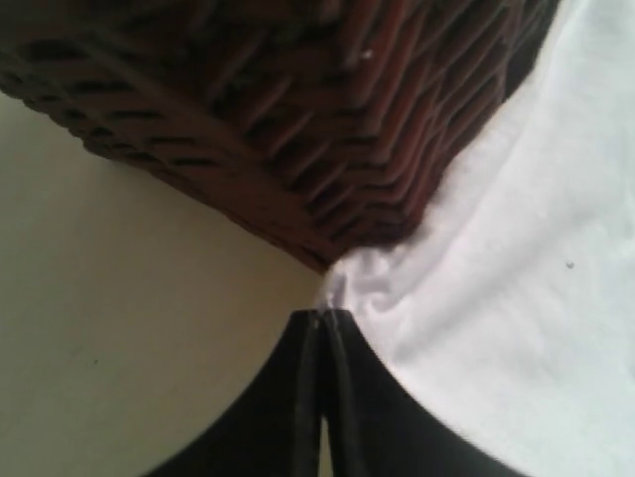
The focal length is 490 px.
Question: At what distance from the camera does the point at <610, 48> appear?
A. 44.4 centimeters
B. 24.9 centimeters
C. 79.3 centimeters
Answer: B

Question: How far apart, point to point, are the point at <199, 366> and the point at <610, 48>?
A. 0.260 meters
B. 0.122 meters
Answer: A

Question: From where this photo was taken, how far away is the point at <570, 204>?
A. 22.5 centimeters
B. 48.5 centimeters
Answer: A

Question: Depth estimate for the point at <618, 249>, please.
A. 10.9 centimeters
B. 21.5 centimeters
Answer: B

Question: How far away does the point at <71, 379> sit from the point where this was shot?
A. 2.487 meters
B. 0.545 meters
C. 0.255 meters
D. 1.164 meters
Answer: C

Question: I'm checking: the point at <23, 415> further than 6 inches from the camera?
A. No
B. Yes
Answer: B

